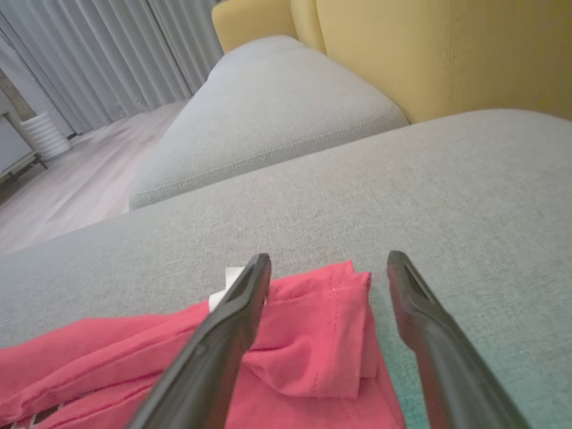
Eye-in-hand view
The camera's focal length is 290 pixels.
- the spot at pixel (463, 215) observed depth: 0.19 meters
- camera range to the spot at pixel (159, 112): 3.24 meters
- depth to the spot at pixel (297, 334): 0.13 meters
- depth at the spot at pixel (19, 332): 0.24 meters
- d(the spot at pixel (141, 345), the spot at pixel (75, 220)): 1.65 meters
